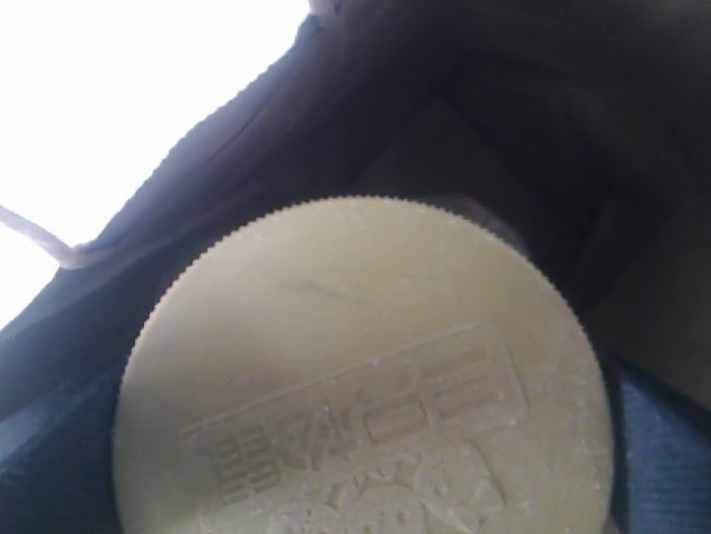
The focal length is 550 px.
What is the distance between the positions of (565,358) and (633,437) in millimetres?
17

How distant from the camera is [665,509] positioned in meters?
0.09

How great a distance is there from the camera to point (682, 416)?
0.290 ft

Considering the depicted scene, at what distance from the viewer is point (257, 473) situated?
0.10 m

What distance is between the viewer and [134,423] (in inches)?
3.88

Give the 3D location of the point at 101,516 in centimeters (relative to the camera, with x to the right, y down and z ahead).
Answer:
(-4.4, 4.3, 9.7)

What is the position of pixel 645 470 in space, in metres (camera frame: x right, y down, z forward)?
(0.047, 0.033, 0.092)

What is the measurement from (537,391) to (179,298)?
6.5cm

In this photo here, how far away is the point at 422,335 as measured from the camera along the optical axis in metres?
0.10

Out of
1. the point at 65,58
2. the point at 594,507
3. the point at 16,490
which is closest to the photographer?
the point at 16,490

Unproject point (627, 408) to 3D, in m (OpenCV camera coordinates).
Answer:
(0.047, 0.024, 0.097)

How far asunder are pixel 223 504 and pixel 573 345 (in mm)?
66

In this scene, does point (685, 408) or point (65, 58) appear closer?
point (685, 408)

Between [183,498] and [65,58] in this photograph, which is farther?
[65,58]

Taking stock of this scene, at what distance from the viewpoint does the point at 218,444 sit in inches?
3.83

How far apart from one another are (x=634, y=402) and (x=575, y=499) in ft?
0.06

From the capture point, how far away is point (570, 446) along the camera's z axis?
0.10 metres

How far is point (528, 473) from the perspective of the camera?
9.6cm

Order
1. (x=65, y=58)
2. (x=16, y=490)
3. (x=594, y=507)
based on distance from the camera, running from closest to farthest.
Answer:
(x=16, y=490)
(x=594, y=507)
(x=65, y=58)

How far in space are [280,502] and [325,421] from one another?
1.5cm

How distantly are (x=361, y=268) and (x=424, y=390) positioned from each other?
0.02 m

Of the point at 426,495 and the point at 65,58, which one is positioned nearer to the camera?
the point at 426,495

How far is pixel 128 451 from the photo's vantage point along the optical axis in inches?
3.88
